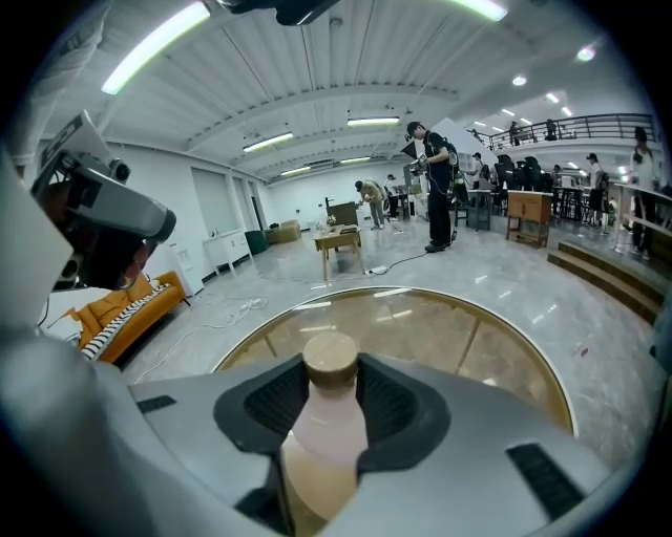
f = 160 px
I need to know: is the point at (214, 184) nearer the camera than the point at (411, 159) is? Write 1 for yes and 0 for no. 1
How far away does the point at (310, 187) sit from the point where this was shot? Roughly is fine. Tell me briefly. 16 feet or so.
Depth estimate for the point at (465, 265), please. Roughly is fine. Tell me briefly. 4 feet.
